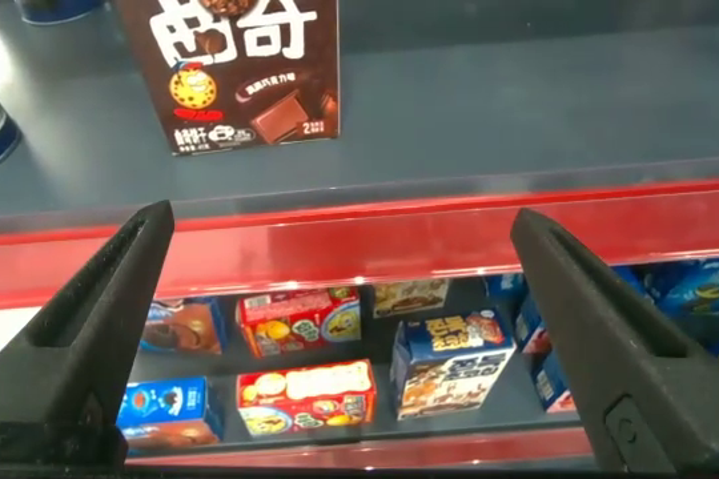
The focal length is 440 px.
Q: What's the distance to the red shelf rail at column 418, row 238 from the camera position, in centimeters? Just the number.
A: 21.9
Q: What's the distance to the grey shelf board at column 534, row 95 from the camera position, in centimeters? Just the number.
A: 26.4
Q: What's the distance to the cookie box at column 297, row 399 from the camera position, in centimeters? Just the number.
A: 48.4
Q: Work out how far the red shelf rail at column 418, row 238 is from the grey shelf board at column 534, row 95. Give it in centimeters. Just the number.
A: 12.7
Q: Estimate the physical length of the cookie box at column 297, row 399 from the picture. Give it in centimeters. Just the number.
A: 15.4
